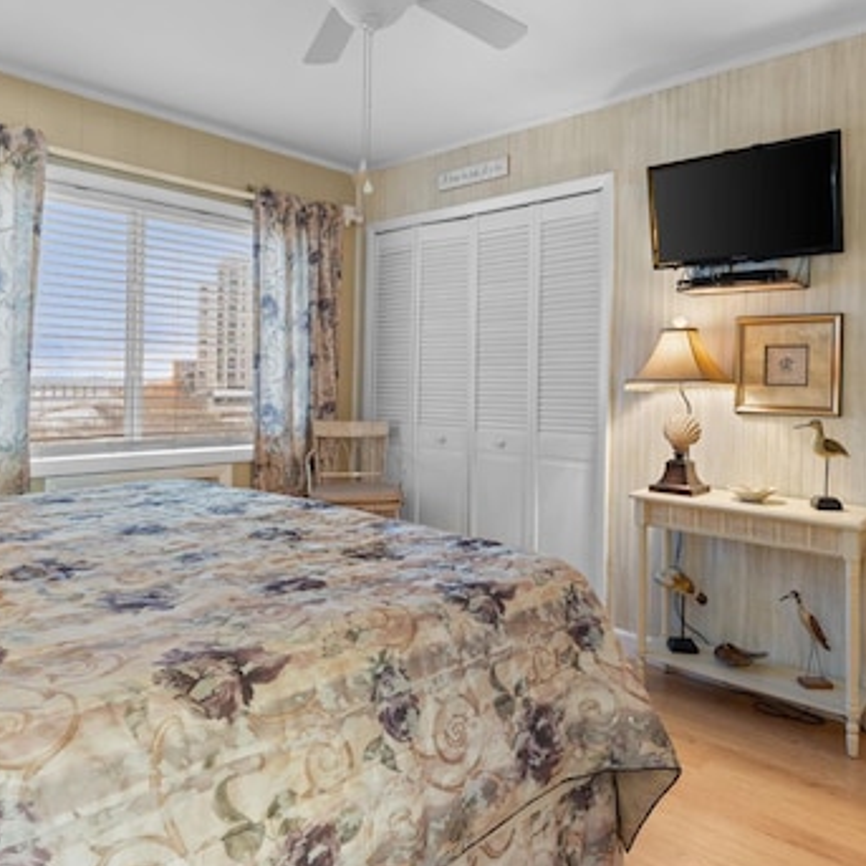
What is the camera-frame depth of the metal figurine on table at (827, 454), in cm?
271.1
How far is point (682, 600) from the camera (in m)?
3.113
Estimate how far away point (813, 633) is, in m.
2.795
